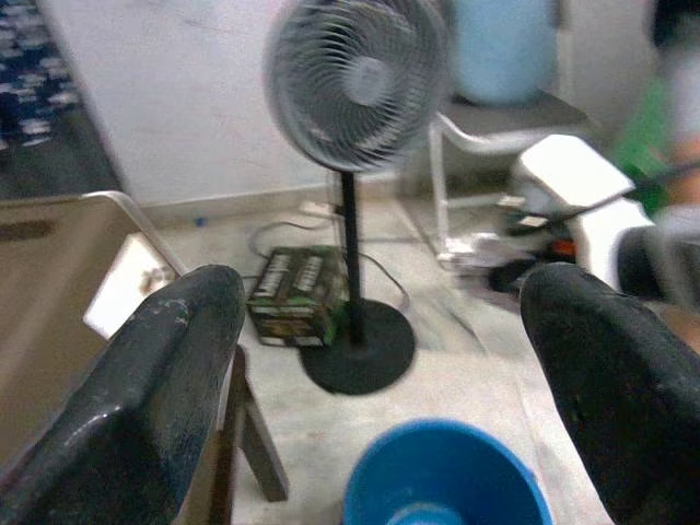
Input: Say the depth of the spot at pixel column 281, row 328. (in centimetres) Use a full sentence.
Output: Measured from the camera, the spot at pixel column 281, row 328 is 105.4 cm away.
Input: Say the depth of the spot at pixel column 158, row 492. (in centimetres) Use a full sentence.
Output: Measured from the camera, the spot at pixel column 158, row 492 is 6.6 cm away.
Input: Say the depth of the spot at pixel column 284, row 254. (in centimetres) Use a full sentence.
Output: Measured from the camera, the spot at pixel column 284, row 254 is 115.7 cm away.
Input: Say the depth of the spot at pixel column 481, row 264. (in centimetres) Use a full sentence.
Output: Measured from the camera, the spot at pixel column 481, row 264 is 32.1 cm away.
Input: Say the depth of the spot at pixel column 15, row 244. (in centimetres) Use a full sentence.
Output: Measured from the camera, the spot at pixel column 15, row 244 is 33.2 cm away.
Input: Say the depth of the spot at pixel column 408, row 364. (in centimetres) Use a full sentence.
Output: Measured from the camera, the spot at pixel column 408, row 364 is 104.0 cm away.
